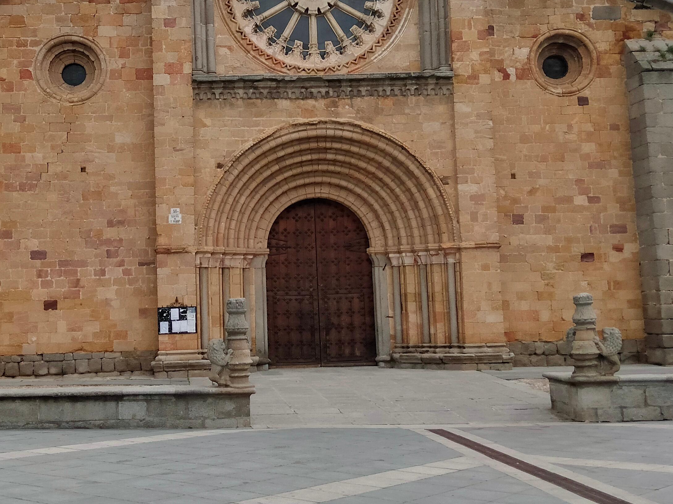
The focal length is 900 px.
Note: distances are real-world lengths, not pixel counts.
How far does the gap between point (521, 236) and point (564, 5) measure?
16.2 ft

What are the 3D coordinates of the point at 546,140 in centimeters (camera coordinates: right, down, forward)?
(423, -230, 1879)

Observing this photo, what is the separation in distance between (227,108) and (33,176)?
13.3 feet

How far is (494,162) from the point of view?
18334 mm

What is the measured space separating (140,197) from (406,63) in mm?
6140

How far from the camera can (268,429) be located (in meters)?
11.0

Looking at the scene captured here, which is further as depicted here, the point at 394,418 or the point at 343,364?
the point at 343,364

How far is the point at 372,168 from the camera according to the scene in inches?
722

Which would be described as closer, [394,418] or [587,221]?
[394,418]

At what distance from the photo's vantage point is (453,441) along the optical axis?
1022 cm

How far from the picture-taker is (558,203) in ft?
61.4

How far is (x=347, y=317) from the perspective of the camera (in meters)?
18.9

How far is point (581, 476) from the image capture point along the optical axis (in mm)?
8048

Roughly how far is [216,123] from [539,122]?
21.7 ft

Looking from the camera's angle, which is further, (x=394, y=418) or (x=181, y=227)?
(x=181, y=227)

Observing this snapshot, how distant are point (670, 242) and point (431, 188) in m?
4.68

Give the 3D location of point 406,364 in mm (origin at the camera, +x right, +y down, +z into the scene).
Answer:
(1346, 2222, 18237)

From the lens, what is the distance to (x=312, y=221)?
748 inches

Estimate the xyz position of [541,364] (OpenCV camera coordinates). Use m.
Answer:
(3.99, 2.19, 18.43)

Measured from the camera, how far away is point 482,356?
1770cm

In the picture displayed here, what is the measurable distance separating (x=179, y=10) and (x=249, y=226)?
453 cm
